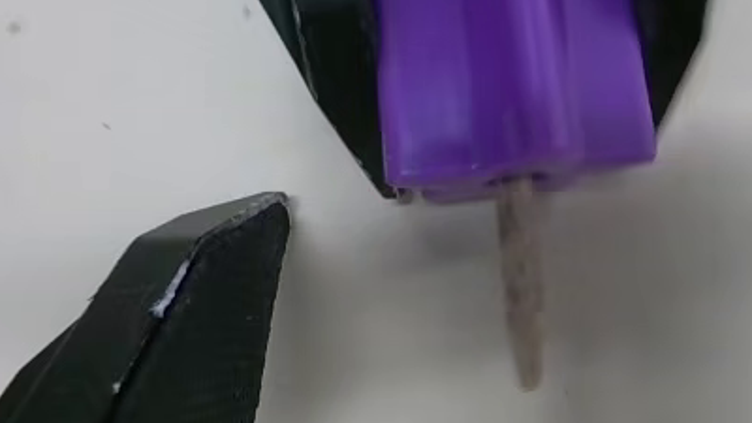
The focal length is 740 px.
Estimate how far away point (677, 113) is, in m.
0.106
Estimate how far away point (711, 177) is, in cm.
10.5
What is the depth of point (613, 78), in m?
0.085
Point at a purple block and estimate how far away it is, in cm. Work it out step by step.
Position in the image: (512, 62)
Opposite edges: (379, 70), (634, 24)
Span in the image = sqrt((634 - 379)^2 + (70 - 24)^2) = 259 px
Physical span ≈ 3.0 cm
Depth = focal length * physical span / span in the image = 740 * 3.0 / 259 = 8.6 cm
